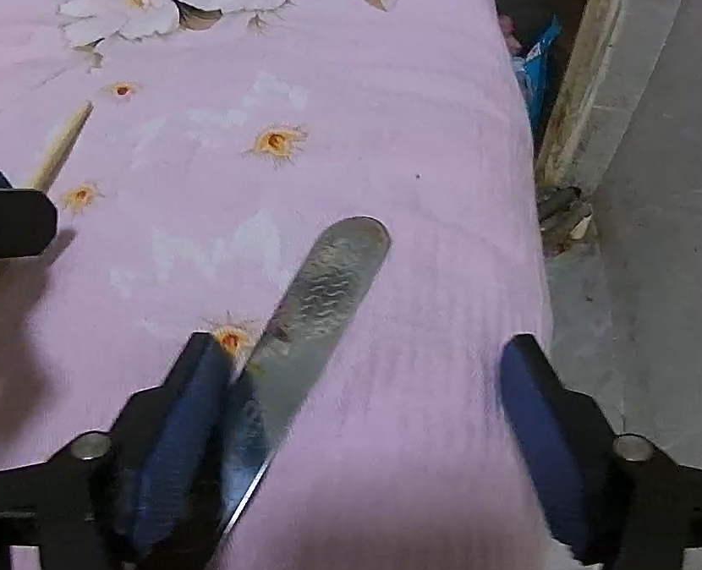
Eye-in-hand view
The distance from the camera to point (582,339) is 0.922 m.
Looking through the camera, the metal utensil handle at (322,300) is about 0.130 m away.
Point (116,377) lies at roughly 0.118 m from the camera.
